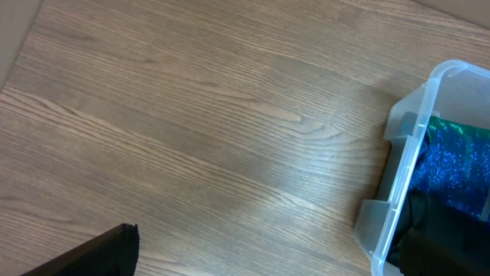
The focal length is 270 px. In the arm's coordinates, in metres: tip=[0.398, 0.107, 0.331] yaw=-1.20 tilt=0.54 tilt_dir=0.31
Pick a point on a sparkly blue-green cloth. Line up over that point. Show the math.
Sparkly blue-green cloth: pixel (472, 171)
Where the gripper would land: (259, 183)
Gap right in the picture ~ 0.299 m
Gap up in the picture ~ 0.023 m
Picture right, in the arm's axes = (cos(yaw), sin(yaw)) = (cos(-1.20), sin(-1.20)) = (0.362, -0.932)
Picture up, in the arm's axes = (-sin(yaw), cos(yaw)) = (0.932, 0.362)
Move = gap right * picture right + gap up * picture up = 0.299 * (0.362, -0.932) + 0.023 * (0.932, 0.362) = (0.130, -0.270) m
Goal = tip + move = (0.398, 0.107) + (0.130, -0.270) = (0.528, -0.163) m
Distance to move = sqrt(0.130**2 + (-0.270)**2) = 0.300 m
Lined up already (within 0.02 m)? 0.300 >= 0.02, so no
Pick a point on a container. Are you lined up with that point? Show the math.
Container: pixel (467, 94)
Where the gripper would land: (259, 183)
Gap right in the picture ~ 0.269 m
Gap up in the picture ~ 0.123 m
Picture right, in the arm's axes = (cos(yaw), sin(yaw)) = (cos(-1.20), sin(-1.20)) = (0.362, -0.932)
Picture up, in the arm's axes = (-sin(yaw), cos(yaw)) = (0.932, 0.362)
Move = gap right * picture right + gap up * picture up = 0.269 * (0.362, -0.932) + 0.123 * (0.932, 0.362) = (0.212, -0.206) m
Goal = tip + move = (0.398, 0.107) + (0.212, -0.206) = (0.610, -0.099) m
Distance to move = sqrt(0.212**2 + (-0.206)**2) = 0.296 m
Lined up (within 0.02 m)? 0.296 >= 0.02, so no
